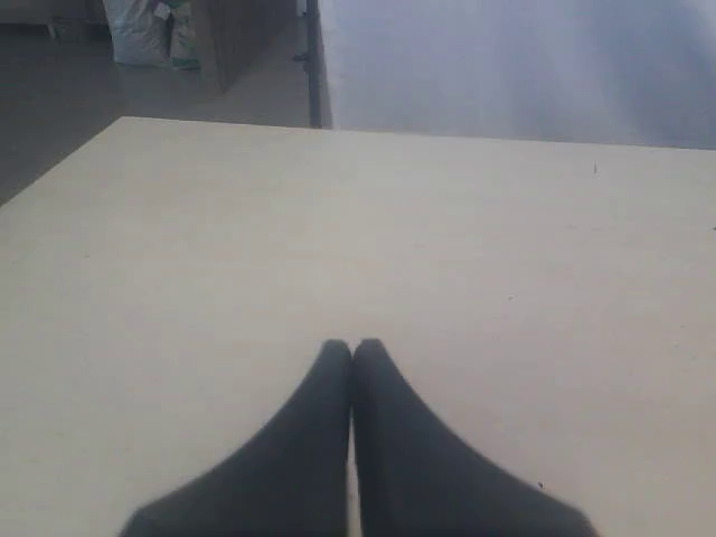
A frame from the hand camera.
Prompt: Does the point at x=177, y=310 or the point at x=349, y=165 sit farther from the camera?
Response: the point at x=349, y=165

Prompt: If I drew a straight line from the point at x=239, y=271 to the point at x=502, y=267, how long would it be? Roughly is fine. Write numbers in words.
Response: twenty-one centimetres

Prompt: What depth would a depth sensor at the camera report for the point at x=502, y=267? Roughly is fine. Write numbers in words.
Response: forty-three centimetres

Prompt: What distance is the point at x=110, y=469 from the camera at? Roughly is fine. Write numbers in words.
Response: twenty-nine centimetres

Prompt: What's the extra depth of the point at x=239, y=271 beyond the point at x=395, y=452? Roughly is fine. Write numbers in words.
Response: thirty-six centimetres

